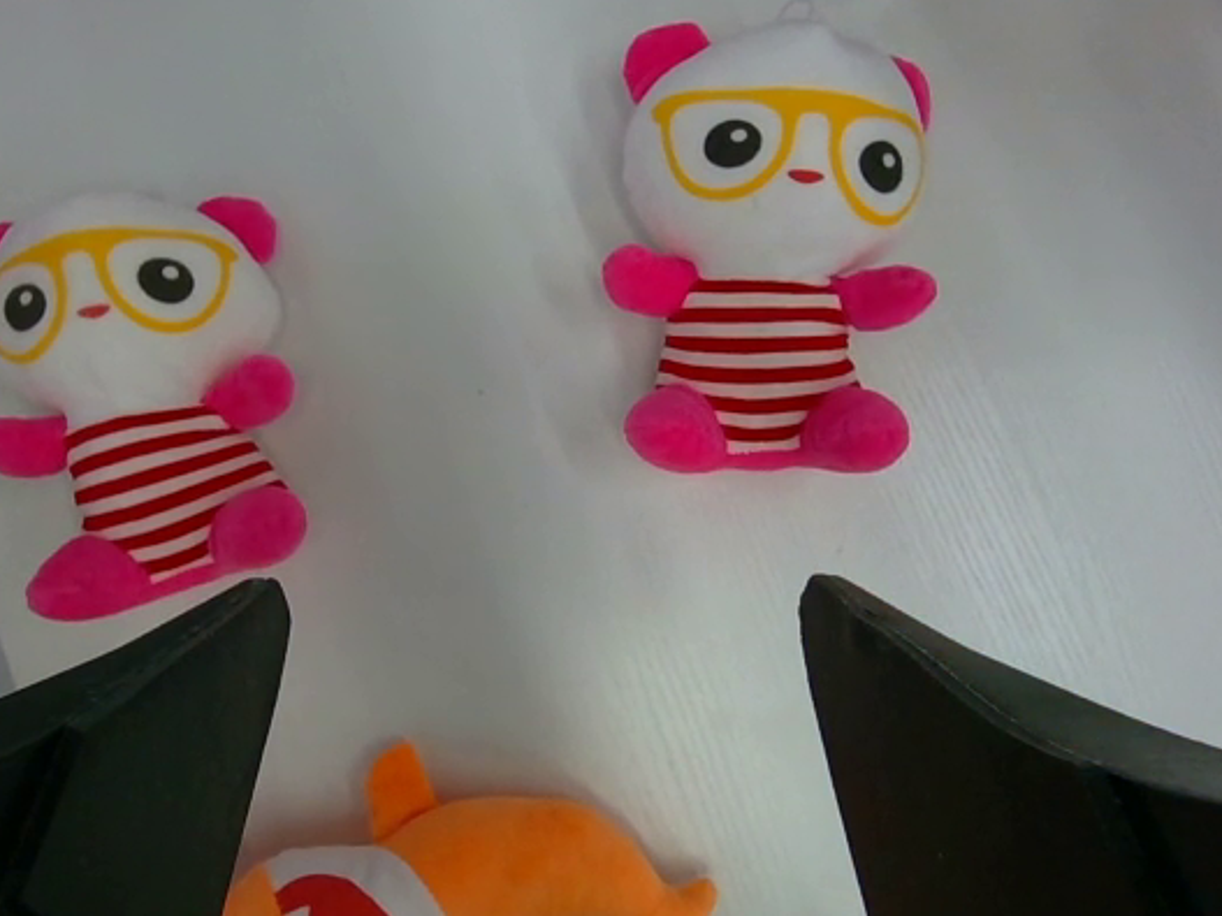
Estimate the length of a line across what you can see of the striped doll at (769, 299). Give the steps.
Physical size ≈ 18.4 cm
Endpoints: (769, 26), (769, 469)
Size in pixels = 469 − 26 = 443 px
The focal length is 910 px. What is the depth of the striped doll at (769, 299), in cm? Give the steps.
Distance from the camera = focal length × physical size / size in pixels = 910 × 18.4 / 443 = 37.8 cm
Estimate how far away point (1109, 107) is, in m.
0.435
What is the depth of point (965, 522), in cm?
42.9
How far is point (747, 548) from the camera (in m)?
0.434
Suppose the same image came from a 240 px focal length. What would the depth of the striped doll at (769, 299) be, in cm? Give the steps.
Distance from the camera = focal length × physical size / size in pixels = 240 × 18.4 / 443 = 10.0 cm
